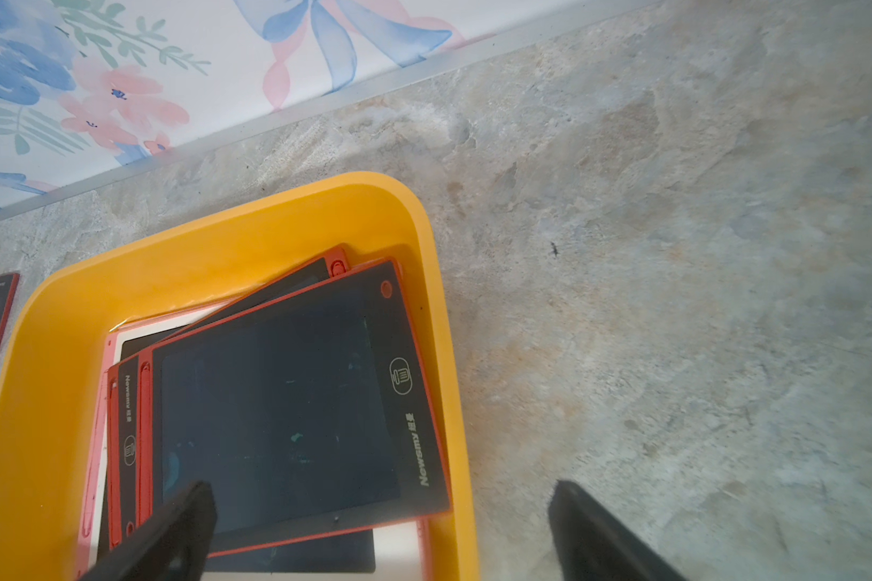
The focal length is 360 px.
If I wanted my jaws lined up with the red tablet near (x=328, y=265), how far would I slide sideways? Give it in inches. Looks like 1.7 in left.
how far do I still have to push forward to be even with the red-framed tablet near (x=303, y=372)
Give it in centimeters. Around 12.3 cm to go.
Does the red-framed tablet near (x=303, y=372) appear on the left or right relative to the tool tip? That's left.
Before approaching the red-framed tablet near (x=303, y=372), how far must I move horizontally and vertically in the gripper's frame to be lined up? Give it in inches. Shift 2.2 in left and 2.2 in down.
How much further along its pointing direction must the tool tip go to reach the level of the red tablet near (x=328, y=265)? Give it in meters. About 0.168 m along the axis.
